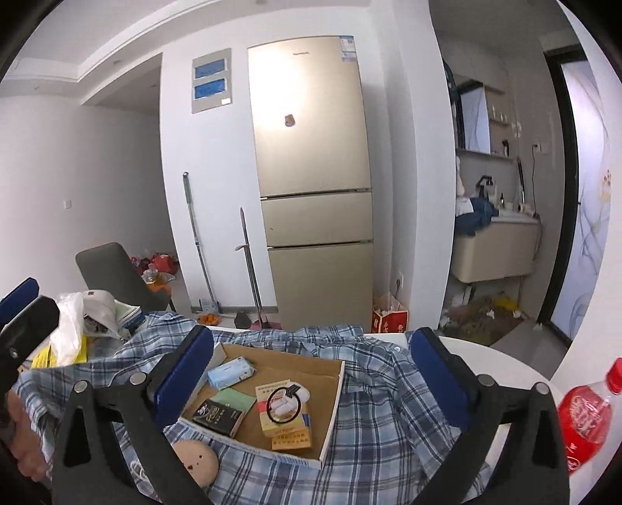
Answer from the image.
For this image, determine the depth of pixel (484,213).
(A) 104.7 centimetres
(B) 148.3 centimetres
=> A
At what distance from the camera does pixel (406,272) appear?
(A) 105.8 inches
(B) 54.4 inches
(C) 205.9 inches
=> B
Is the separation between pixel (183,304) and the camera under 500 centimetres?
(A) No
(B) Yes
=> B
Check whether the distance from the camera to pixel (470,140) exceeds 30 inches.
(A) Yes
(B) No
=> A
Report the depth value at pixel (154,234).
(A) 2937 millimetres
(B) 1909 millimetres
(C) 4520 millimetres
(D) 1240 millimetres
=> A
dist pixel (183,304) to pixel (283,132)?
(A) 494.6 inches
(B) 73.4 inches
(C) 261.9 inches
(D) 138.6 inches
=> B
